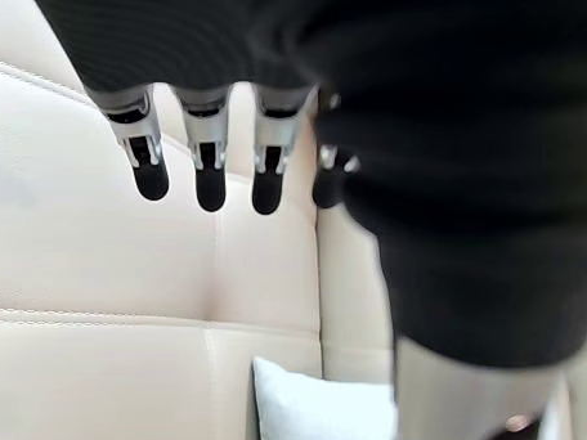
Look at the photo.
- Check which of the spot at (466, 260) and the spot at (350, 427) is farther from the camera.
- The spot at (350, 427)
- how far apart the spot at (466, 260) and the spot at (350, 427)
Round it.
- ~46 cm
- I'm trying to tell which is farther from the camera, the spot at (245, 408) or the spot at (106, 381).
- The spot at (245, 408)
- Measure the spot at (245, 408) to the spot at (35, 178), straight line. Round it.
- ~32 cm
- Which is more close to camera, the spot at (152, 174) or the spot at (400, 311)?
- The spot at (400, 311)
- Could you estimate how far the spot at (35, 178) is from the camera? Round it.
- ~29 cm
